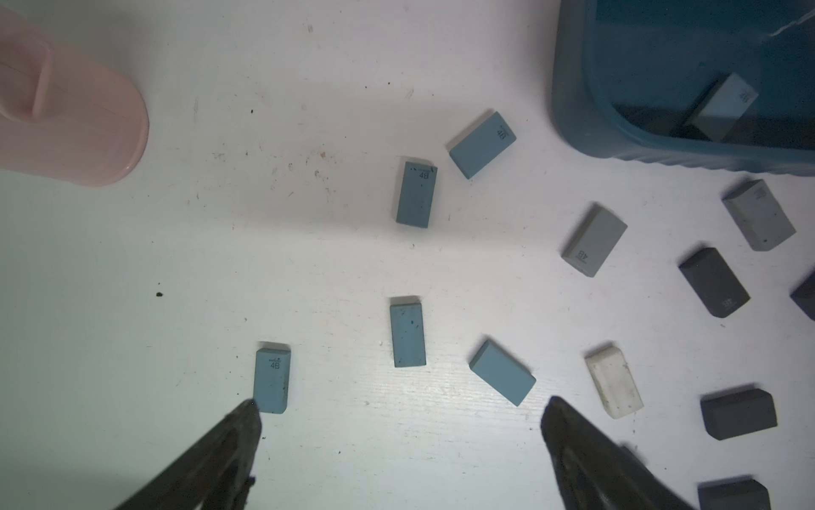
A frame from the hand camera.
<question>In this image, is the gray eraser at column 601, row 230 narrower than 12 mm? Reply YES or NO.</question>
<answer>NO</answer>
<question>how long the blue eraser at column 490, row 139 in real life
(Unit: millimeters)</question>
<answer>46 mm</answer>
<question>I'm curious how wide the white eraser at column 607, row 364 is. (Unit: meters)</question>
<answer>0.027 m</answer>
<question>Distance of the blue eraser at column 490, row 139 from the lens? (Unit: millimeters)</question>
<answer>213 mm</answer>
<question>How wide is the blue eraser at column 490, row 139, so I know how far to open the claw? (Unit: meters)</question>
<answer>0.024 m</answer>
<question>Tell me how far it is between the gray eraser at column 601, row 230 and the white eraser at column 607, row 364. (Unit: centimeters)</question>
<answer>9.4 cm</answer>
